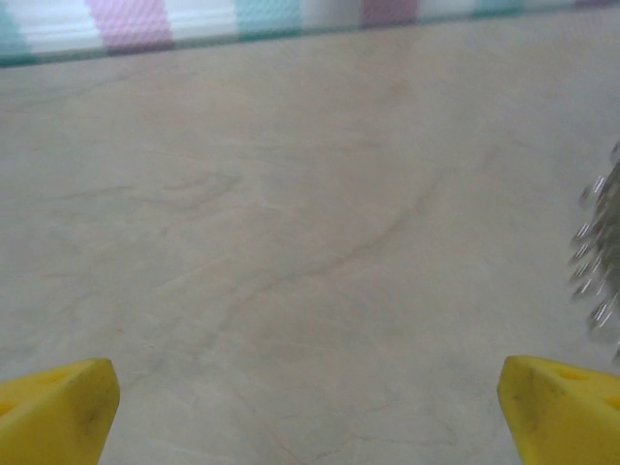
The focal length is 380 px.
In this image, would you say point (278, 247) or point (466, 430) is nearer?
point (466, 430)

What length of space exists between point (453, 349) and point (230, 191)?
0.224m

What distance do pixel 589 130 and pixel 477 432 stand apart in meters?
0.348

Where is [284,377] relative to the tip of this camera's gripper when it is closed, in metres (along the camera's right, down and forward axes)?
(-0.014, 0.060, 0.159)

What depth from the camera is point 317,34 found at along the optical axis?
539 millimetres

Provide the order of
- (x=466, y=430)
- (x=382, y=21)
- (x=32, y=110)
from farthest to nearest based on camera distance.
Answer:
(x=382, y=21) → (x=32, y=110) → (x=466, y=430)

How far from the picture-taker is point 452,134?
393 millimetres

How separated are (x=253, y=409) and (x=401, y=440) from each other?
0.093m

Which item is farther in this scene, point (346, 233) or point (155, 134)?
point (155, 134)

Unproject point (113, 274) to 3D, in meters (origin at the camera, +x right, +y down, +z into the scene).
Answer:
(-0.148, 0.032, 0.294)

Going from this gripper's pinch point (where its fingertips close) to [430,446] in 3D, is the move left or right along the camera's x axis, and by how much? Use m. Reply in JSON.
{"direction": "right", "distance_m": 0.076}

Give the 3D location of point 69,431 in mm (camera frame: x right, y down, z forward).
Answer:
(-48, 40, 76)

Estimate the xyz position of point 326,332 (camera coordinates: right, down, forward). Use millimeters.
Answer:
(16, 70, 270)

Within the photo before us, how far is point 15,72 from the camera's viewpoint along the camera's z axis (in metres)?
0.451

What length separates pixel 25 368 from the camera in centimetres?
25.2

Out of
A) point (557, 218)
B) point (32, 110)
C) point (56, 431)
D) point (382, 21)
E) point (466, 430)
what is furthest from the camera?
point (382, 21)

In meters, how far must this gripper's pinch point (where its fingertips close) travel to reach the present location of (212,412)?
0.175

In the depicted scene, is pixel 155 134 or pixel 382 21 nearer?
pixel 155 134

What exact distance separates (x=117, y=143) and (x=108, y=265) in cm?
14.5

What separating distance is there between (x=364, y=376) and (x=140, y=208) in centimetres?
23.2

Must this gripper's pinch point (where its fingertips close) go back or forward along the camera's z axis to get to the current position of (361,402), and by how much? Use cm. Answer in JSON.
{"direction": "forward", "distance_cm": 15.0}

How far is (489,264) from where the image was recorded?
30.3 centimetres

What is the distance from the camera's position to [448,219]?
0.329 m

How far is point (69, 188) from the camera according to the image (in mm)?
345

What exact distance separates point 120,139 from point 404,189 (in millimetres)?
285

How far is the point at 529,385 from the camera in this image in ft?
0.269

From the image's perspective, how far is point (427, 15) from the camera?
55.4 centimetres
